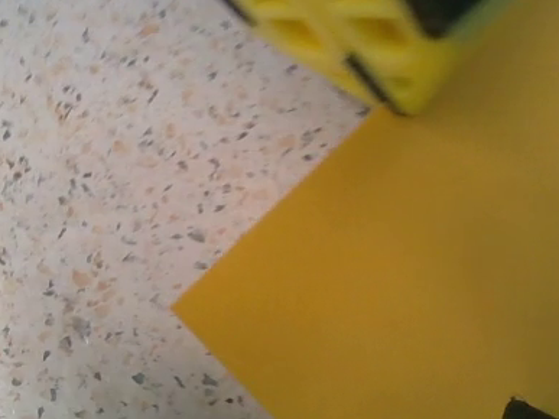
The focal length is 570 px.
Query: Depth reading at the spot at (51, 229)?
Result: I'd say 14.9 centimeters.
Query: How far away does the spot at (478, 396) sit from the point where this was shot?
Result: Close to 14.1 centimeters.
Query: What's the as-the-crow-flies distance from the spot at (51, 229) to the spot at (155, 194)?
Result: About 3.0 centimeters apart.
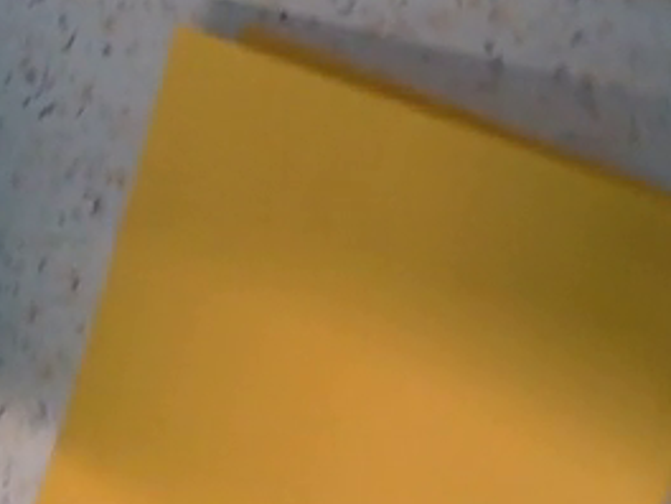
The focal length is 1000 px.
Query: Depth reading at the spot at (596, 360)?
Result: I'd say 14.6 centimeters.
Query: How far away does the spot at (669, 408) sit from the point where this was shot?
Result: Close to 14.1 centimeters.
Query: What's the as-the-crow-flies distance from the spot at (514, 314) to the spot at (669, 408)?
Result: About 2.5 centimeters apart.
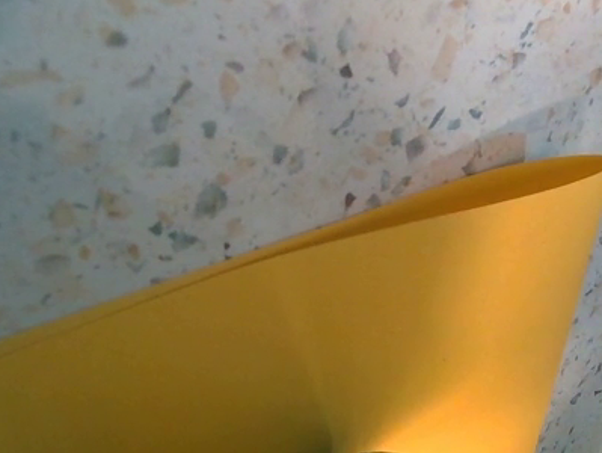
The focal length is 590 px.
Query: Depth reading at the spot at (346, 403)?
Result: I'd say 8.5 centimeters.
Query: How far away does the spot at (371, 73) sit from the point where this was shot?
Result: Close to 6.8 centimeters.
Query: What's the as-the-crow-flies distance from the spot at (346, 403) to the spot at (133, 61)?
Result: About 5.6 centimeters apart.
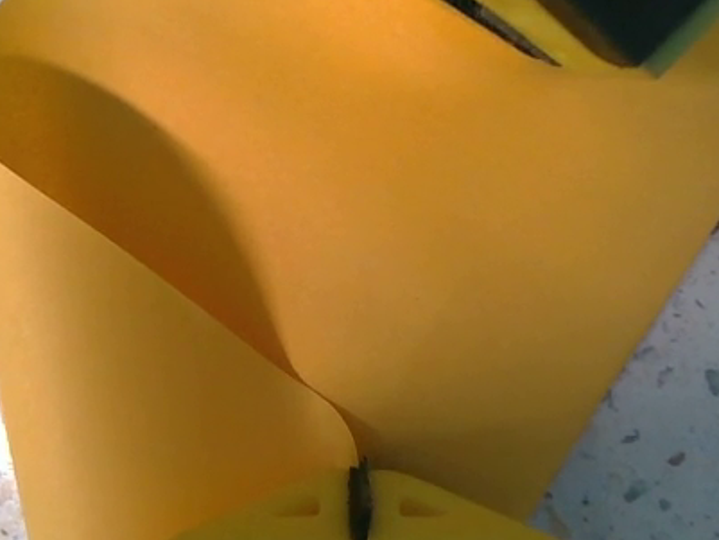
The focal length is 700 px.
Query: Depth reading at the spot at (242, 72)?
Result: I'd say 9.4 centimeters.
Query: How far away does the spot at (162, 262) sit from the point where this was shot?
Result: Close to 9.6 centimeters.
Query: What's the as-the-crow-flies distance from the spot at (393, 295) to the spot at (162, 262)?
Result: About 3.2 centimeters apart.
